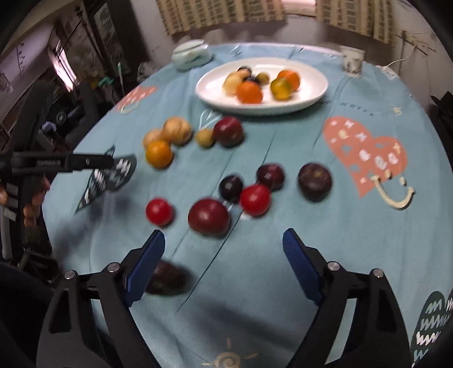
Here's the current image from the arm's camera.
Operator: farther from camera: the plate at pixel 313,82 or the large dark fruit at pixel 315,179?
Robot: The plate
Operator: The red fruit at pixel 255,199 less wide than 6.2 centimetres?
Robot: Yes
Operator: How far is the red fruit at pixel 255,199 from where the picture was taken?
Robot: 160 millimetres
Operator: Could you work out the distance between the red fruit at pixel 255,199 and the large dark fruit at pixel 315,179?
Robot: 67 millimetres
